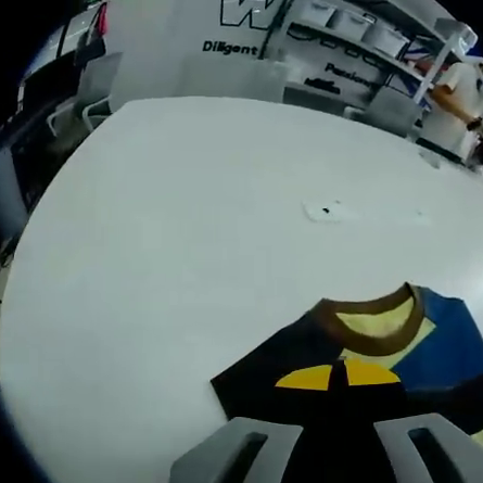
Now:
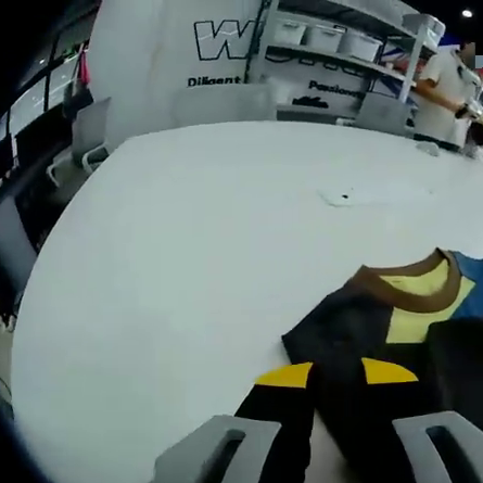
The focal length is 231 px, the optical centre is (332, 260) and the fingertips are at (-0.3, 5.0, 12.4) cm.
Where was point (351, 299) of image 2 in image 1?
[303, 335]
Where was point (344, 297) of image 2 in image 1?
[297, 333]
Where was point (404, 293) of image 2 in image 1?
[356, 334]
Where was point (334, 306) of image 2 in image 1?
[286, 341]
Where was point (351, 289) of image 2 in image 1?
[305, 324]
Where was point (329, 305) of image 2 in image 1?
[281, 339]
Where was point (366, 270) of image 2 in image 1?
[325, 304]
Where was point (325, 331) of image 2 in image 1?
[273, 366]
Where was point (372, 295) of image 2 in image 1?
[325, 333]
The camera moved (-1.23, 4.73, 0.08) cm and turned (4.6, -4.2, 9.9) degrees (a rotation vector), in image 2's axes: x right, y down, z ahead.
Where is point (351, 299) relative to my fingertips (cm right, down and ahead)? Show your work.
Same point in image 1: (303, 335)
Lens distortion: small
Without the rotation = (303, 335) rotated by (-4.6, 4.2, -9.9) degrees = (335, 358)
Parallax in y = 358 - 299 = 59 px
Pixels from centre = 358 - 260 = 98 px
Depth = (focal length * move down - pixels from centre * move ahead) / parallax = (231 * 4.73 - 98 * 0.08) / 59 = (1092.63 - 7.84) / 59 = 1084.79 / 59 = 18.4 cm
Right of the camera = (x - centre x) * depth / focal length = (351 - 332) * 18.4 / 231 = 1.5 cm
Down from the camera = (y - centre y) * depth / focal length = (299 - 260) * 18.4 / 231 = 3.1 cm
Offset = (right, down, depth) - fingertips = (1.5, 3.1, 18.4) - (-0.3, 5.0, 12.4) = (1.8, -1.9, 6.0) cm
Between the fingers? no
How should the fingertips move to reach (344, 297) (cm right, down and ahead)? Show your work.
Same point in image 1: (297, 333)
Lens distortion: small
Without the rotation = (297, 333) rotated by (-4.6, 4.2, -9.9) degrees = (328, 357)
Parallax in y = 357 - 297 = 60 px
Pixels from centre = 357 - 260 = 97 px
Depth = (focal length * move down - pixels from centre * move ahead) / parallax = (231 * 4.73 - 97 * 0.08) / 60 = (1092.63 - 7.76) / 60 = 1084.87 / 60 = 18.1 cm
Right of the camera = (x - centre x) * depth / focal length = (344 - 332) * 18.1 / 231 = 0.9 cm
Down from the camera = (y - centre y) * depth / focal length = (297 - 260) * 18.1 / 231 = 2.9 cm
Offset = (right, down, depth) - fingertips = (0.9, 2.9, 18.1) - (-0.3, 5.0, 12.4) = (1.2, -2.1, 5.7) cm
Between the fingers? no
